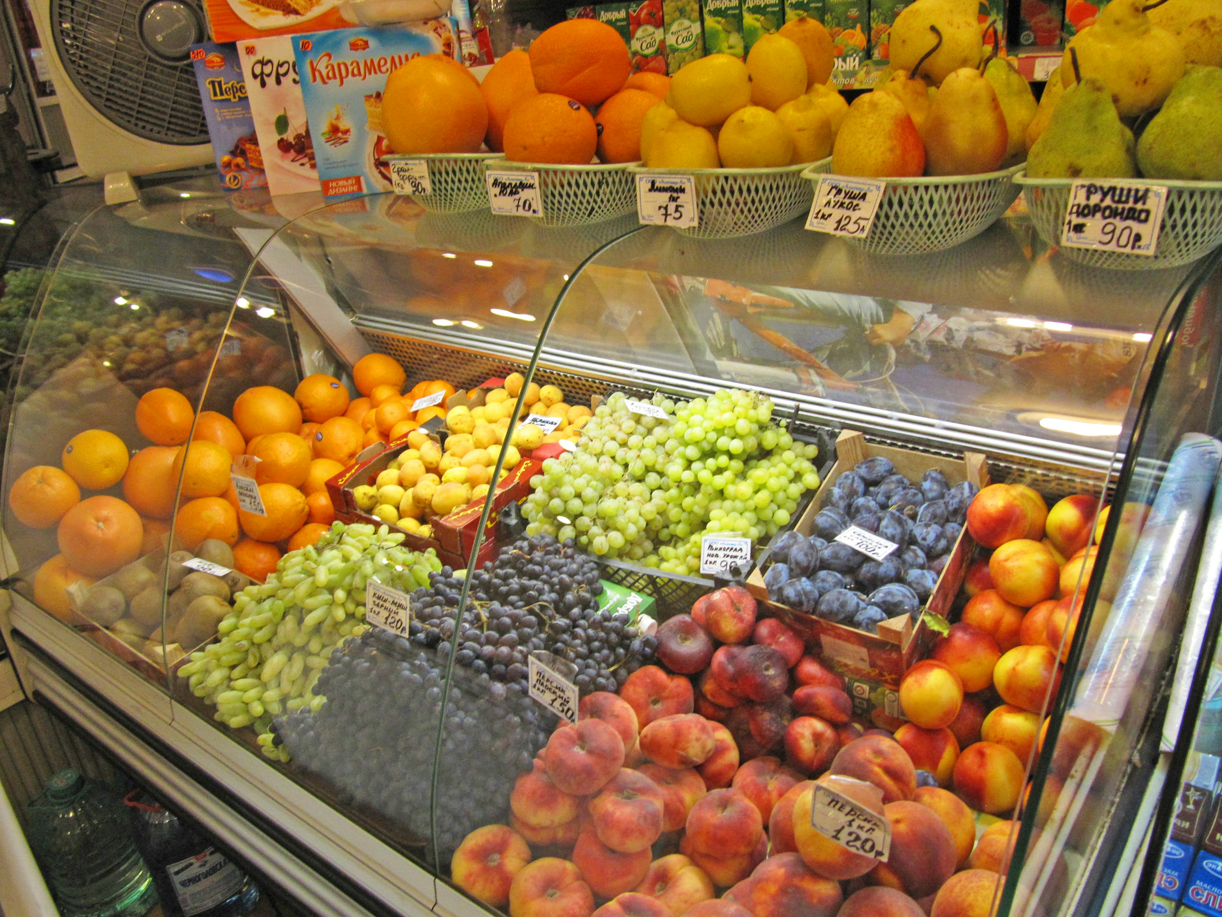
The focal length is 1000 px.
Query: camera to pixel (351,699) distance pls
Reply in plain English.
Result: I'd say 0.840 m.
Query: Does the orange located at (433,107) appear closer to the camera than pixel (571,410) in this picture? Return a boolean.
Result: True
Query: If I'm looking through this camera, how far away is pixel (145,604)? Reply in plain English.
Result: Its depth is about 1.041 m.
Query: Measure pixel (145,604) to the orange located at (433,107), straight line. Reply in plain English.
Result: The distance is about 0.590 m.
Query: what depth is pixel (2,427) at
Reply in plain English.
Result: About 1.194 m from the camera.
